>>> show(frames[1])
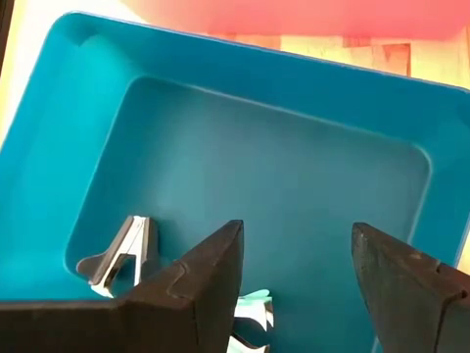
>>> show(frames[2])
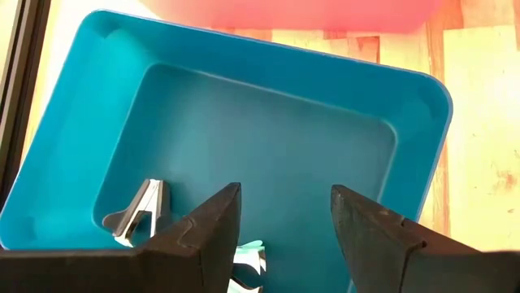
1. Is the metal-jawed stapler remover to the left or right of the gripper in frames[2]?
Left
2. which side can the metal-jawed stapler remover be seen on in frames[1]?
Left
